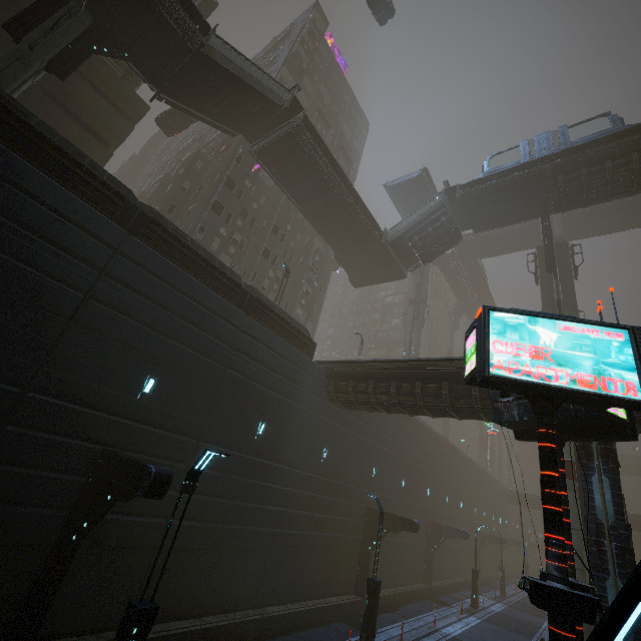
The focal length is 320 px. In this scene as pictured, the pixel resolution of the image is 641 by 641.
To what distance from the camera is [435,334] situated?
69.2 metres

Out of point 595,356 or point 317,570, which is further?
point 317,570

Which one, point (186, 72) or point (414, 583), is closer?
point (186, 72)

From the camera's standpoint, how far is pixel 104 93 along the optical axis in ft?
74.7

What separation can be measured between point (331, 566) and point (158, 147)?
74.7 meters

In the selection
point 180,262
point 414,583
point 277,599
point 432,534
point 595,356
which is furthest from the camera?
point 432,534

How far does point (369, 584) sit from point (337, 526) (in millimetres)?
5946

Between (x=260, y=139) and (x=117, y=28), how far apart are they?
33.0 ft

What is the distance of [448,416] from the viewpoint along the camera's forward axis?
16672mm

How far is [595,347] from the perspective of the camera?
5.74 meters

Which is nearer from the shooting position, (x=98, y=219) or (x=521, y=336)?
(x=521, y=336)

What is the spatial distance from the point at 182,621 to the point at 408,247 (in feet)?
96.3

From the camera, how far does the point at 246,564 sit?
14469mm

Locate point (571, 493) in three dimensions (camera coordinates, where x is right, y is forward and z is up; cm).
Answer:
(1449, 1852, -998)

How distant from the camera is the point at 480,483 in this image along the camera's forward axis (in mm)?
47562

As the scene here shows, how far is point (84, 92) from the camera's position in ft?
67.7

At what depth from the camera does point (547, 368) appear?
5.65 metres

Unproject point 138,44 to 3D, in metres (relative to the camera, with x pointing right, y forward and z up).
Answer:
(-9.35, 16.48, 14.19)

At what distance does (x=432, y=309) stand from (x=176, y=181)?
178 feet

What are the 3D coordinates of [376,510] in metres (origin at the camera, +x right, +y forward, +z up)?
(3.77, 21.77, -12.89)

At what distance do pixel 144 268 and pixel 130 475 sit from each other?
719 centimetres

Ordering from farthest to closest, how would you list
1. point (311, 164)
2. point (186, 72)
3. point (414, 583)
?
point (414, 583), point (311, 164), point (186, 72)

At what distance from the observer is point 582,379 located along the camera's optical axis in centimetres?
550
